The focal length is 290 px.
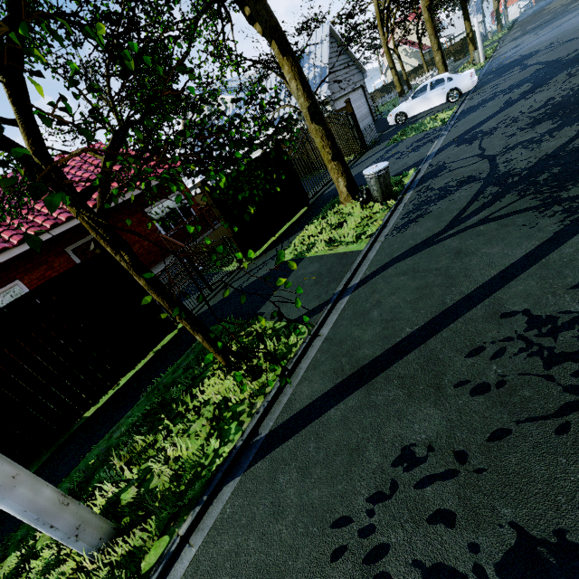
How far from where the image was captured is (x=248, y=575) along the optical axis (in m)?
2.30

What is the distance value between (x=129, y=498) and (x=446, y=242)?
5.78 meters

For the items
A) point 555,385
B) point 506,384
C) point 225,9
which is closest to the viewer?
point 555,385

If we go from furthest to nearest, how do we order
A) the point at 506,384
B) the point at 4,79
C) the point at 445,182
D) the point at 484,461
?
the point at 445,182, the point at 4,79, the point at 506,384, the point at 484,461

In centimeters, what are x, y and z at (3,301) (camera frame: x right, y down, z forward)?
(-889, 38, 899)

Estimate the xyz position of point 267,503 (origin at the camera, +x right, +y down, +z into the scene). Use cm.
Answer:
(-21, 200, 270)

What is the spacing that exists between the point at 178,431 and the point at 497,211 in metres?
6.06

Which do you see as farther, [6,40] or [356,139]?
[356,139]

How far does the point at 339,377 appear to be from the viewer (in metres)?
3.53

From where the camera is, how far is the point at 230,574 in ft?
7.77

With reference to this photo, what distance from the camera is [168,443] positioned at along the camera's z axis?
399cm

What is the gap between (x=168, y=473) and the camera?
3293mm

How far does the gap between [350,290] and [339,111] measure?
13.6m

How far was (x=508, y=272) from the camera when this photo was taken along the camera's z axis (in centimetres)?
357

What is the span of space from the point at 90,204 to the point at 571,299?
12792mm

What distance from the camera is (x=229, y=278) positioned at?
8.70m

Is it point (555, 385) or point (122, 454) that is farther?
point (122, 454)

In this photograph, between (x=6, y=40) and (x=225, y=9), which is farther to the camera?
(x=225, y=9)

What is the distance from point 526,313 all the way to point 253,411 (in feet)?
10.9

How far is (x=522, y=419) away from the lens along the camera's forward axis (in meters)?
2.25

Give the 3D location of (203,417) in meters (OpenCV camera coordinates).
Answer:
(-1.22, 1.81, 4.10)

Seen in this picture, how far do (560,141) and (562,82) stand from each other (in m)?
5.46

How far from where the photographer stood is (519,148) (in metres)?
6.41
